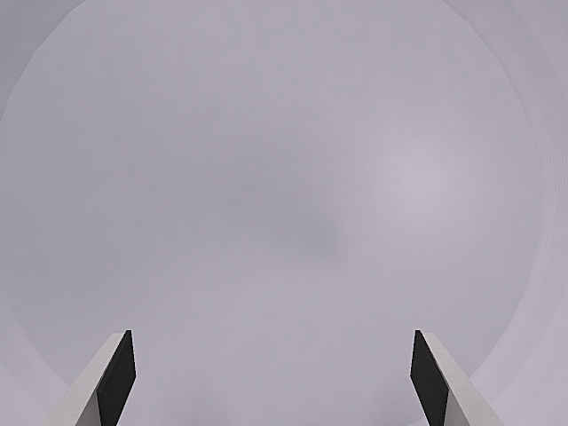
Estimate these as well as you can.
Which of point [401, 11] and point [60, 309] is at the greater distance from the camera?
point [60, 309]

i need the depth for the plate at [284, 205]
5.5 inches

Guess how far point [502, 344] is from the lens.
6.0 inches

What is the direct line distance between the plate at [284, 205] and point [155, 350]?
2.4 inches

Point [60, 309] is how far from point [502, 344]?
5.2 inches

